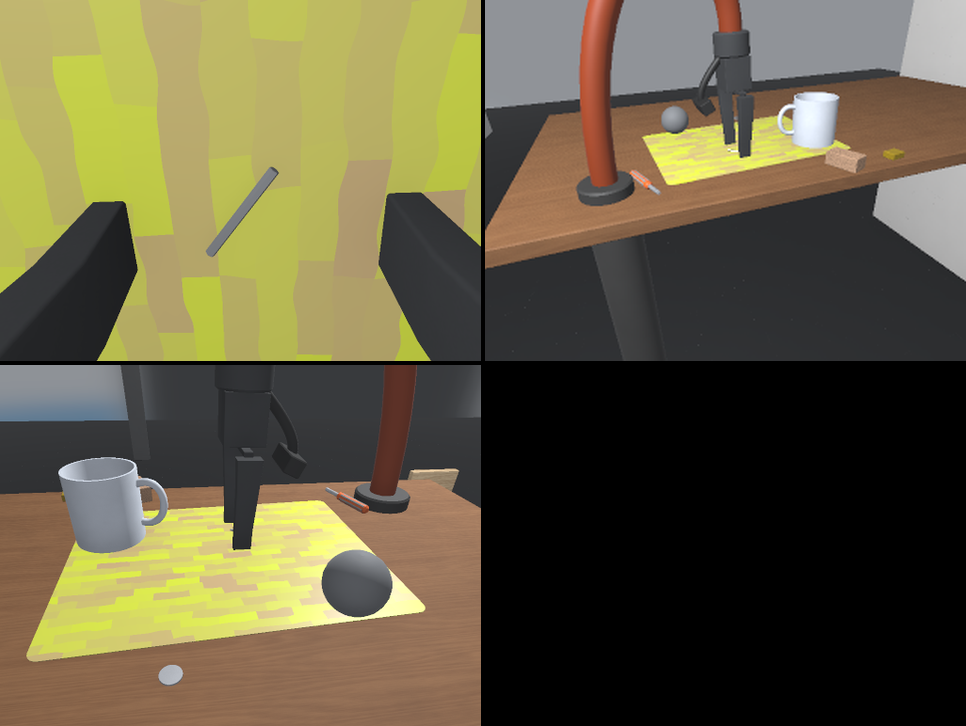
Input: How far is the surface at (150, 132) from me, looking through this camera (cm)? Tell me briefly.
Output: The surface at (150, 132) is at a depth of 9.7 cm.
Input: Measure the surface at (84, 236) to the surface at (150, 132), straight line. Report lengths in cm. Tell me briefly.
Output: The Euclidean distance from the surface at (84, 236) to the surface at (150, 132) measures 3.0 cm.
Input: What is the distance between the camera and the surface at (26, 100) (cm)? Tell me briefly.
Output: The distance from the camera to the surface at (26, 100) is 9.4 cm.
